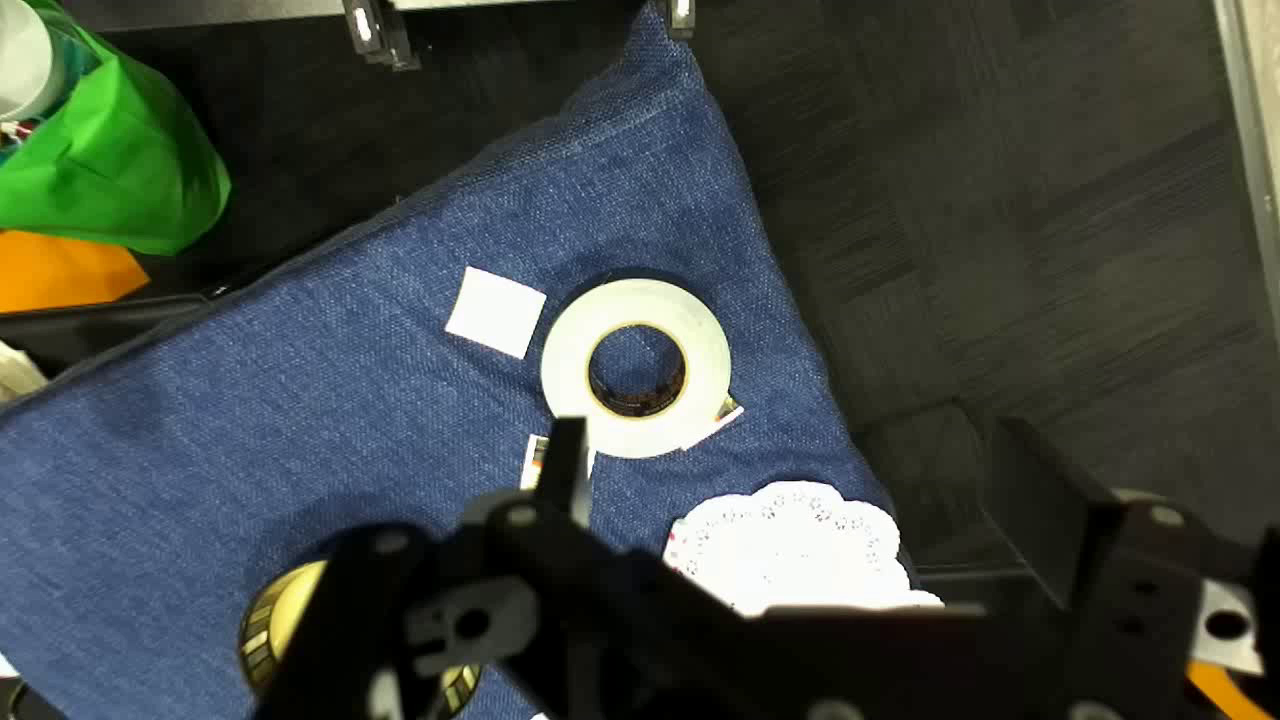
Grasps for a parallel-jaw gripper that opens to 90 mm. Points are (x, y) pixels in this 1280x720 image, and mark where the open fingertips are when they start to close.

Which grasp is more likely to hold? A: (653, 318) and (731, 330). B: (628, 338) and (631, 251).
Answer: B

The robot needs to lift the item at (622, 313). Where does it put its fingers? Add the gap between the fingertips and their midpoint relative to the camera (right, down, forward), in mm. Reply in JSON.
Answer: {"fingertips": [[662, 349], [734, 331]], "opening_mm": 59, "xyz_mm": [41, -18, 587]}

